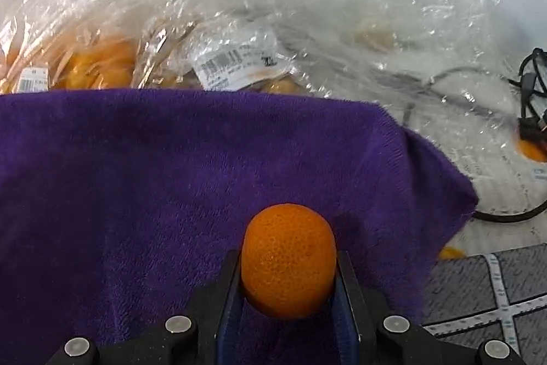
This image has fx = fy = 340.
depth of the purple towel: 162 mm
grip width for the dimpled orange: 29 mm
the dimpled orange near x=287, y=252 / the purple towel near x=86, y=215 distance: 127 mm
